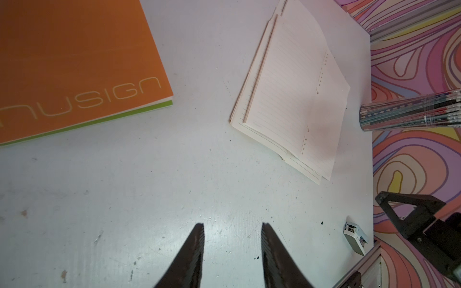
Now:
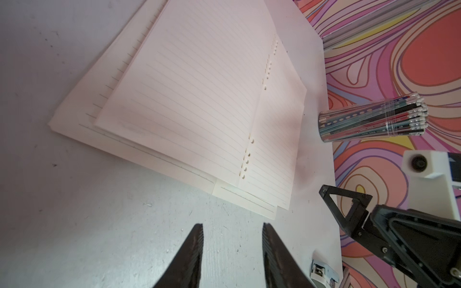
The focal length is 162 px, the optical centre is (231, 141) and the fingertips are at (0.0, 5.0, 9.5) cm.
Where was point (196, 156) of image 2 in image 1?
[281, 138]
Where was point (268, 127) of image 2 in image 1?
[318, 121]
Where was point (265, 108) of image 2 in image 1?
[317, 107]
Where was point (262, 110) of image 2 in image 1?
[315, 108]
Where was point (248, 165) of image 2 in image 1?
[305, 146]
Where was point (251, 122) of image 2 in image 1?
[308, 118]
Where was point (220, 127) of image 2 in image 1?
[292, 122]
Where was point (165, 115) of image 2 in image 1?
[268, 116]
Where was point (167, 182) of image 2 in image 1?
[266, 152]
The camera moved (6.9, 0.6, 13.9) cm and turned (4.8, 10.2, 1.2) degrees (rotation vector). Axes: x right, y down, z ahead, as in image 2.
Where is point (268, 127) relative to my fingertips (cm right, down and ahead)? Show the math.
Same point in image 1: (318, 121)
Lens distortion: small
With the camera's turn undone = (318, 121) rotated by (-4.8, -10.2, -1.2) degrees = (283, 134)
Shift in x = 283 − 268 = 15 px
Pixels from centre = 283 − 231 = 52 px
Depth = (focal length × move right − pixels from centre × move ahead) / shift = (162 × 6.9 − 52 × 13.9) / 15 = (1117.8 − 722.8) / 15 = 395 / 15 = 26.3 cm
Right of the camera = (x − centre x) × depth / focal length = (268 − 231) × 26.3 / 162 = 6.0 cm
Down from the camera = (y − centre y) × depth / focal length = (127 − 141) × 26.3 / 162 = -2.3 cm
Offset = (right, down, depth) − fingertips = (6.0, -2.3, 26.3) − (0.0, 5.0, 9.5) = (6.0, -7.3, 16.8) cm
Would the fingertips close on that exact spot? no
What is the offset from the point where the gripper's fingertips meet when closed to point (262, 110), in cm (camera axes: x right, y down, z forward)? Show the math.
Same point in image 1: (315, 108)
Lens distortion: small
With the camera's turn undone = (315, 108) rotated by (-4.8, -10.2, -1.2) degrees = (280, 122)
Shift in x = 280 − 262 = 18 px
Pixels from centre = 280 − 231 = 49 px
Depth = (focal length × move right − pixels from centre × move ahead) / shift = (162 × 6.9 − 49 × 13.9) / 18 = (1117.8 − 681.1) / 18 = 436.7 / 18 = 24.3 cm
Right of the camera ≈ 4.6 cm
Down from the camera ≈ -4.5 cm
Offset = (right, down, depth) − fingertips = (4.6, -4.5, 24.3) − (0.0, 5.0, 9.5) = (4.6, -9.5, 14.8) cm
Would the fingertips close on that exact spot? no
